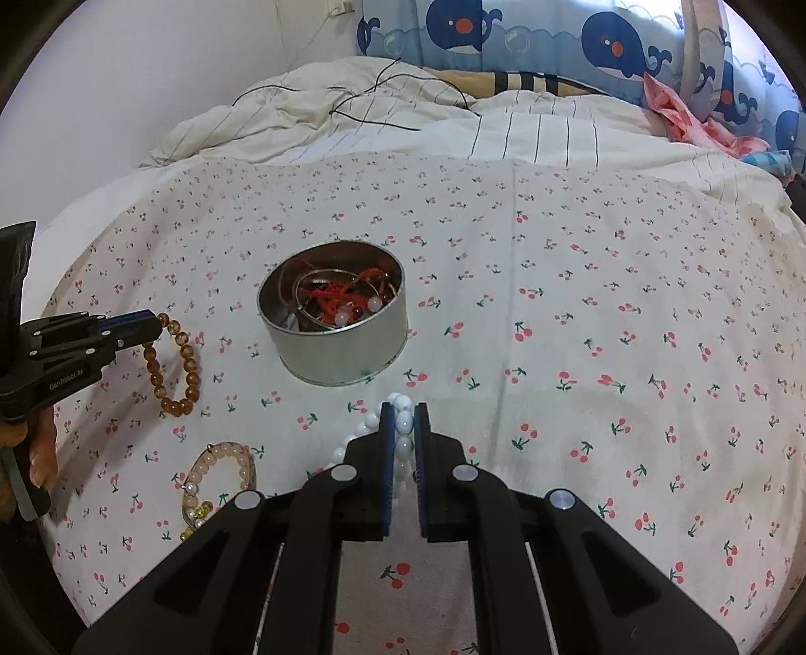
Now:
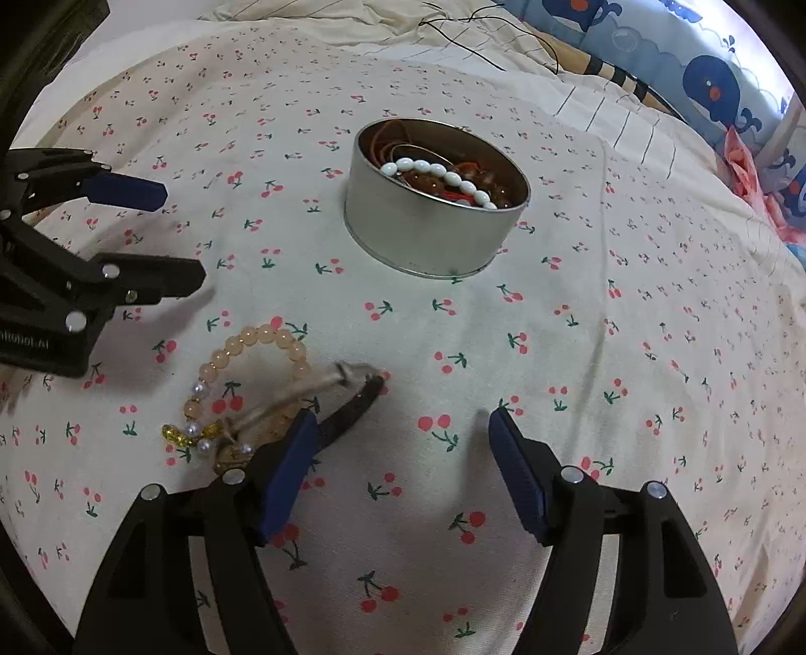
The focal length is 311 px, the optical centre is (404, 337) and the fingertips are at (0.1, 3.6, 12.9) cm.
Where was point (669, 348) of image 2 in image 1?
[597, 363]
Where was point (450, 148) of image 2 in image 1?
[353, 256]
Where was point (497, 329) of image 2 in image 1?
[402, 413]
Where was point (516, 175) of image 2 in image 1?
[397, 268]
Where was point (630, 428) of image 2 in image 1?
[552, 461]
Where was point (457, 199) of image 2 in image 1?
[354, 312]
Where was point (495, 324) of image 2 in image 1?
[399, 410]
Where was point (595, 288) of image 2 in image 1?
[499, 339]
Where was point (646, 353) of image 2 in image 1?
[559, 386]
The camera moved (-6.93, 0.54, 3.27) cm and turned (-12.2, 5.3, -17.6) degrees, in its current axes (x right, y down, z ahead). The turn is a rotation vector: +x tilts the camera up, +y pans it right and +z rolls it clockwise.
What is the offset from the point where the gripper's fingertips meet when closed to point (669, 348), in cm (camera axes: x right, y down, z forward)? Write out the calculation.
Same point in image 1: (597, 363)
Lens distortion: too large to triangulate
Estimated depth: about 14.2 cm
Right of the camera: about 16.6 cm
Down from the camera: about 0.7 cm
Offset = (right, down, depth) - fingertips = (16.6, 0.7, 14.2) - (0.1, 3.6, 12.9) = (16.5, -2.9, 1.3) cm
Between the fingers? no
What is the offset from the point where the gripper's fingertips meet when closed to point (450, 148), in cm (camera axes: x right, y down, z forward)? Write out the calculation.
Same point in image 1: (353, 256)
Lens distortion: too large to triangulate
Estimated depth: about 17.7 cm
Right of the camera: about 3.0 cm
Down from the camera: about -12.6 cm
Offset = (right, down, depth) - fingertips = (3.0, -12.6, 17.7) - (0.1, 3.6, 12.9) = (2.9, -16.2, 4.8) cm
Between the fingers? no
